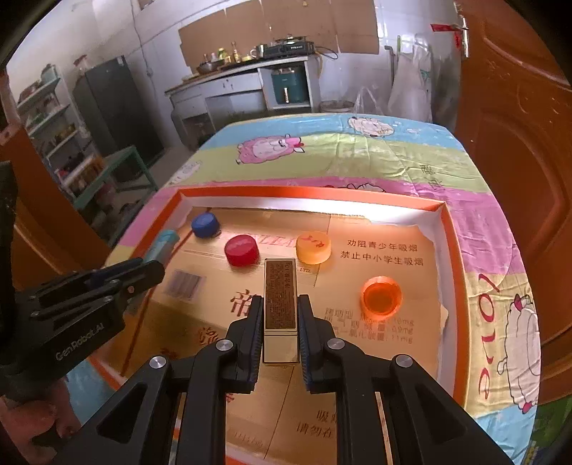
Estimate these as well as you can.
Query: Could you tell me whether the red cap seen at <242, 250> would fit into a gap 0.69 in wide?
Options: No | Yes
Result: No
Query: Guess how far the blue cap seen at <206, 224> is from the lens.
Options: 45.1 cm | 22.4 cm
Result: 22.4 cm
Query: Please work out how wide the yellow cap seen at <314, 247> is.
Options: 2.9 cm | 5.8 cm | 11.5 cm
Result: 2.9 cm
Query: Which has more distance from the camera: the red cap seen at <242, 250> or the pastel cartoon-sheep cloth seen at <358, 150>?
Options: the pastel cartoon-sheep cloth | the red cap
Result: the pastel cartoon-sheep cloth
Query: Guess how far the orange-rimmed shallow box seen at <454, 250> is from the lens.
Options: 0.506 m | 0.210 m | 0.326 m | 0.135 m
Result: 0.135 m
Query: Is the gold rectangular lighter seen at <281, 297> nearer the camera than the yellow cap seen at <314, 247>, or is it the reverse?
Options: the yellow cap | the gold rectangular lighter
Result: the gold rectangular lighter
